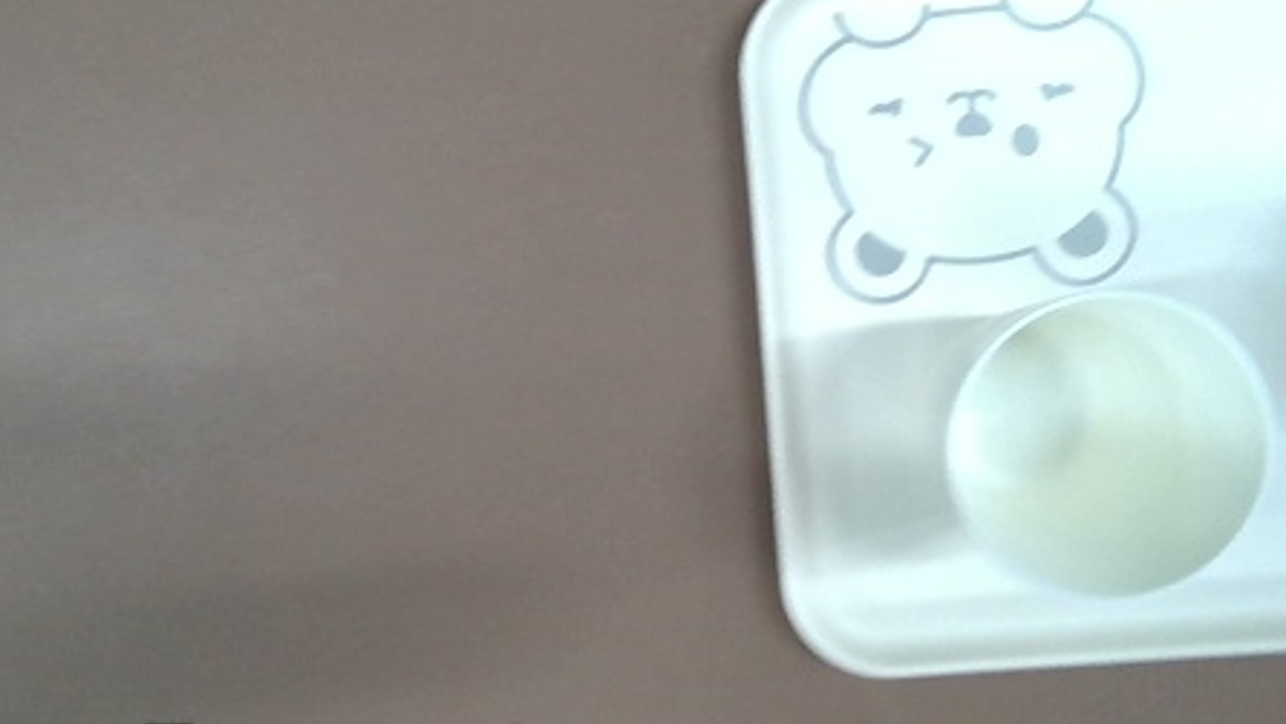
After a horizontal flip of this frame, like a selfie preview, where would the tray at (1264,131) appear: right or left?
Left.
Suppose the image is mirrored so that its left and right trade places. Is the cup then on the right or left side?
Left.
